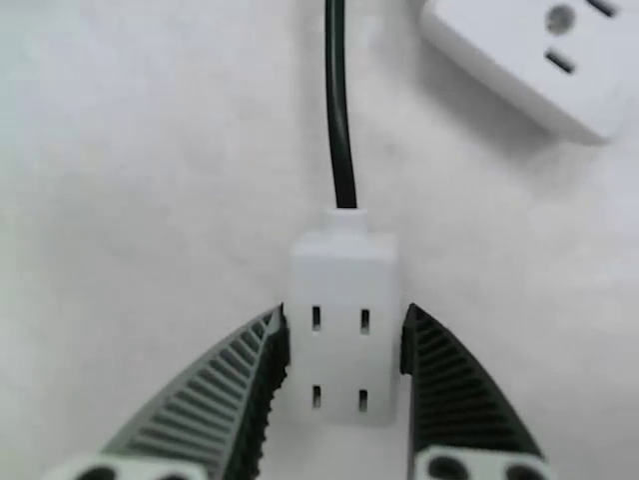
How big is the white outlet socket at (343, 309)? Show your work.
Physical size ≈ 5.5 cm
Opposite edges: (342, 422), (344, 209)
Apparent size = √((344 − 342)² + (422 − 209)²) = 213 px
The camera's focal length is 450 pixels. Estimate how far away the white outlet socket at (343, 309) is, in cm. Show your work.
Depth = focal length × physical size / apparent size = 450 × 5.5 / 213 = 11.6 cm
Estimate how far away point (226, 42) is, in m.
0.121
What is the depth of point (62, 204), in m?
0.138
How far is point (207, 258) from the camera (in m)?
0.139
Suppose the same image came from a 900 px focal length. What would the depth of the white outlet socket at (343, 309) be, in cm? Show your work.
Depth = focal length × physical size / apparent size = 900 × 5.5 / 213 = 23.2 cm
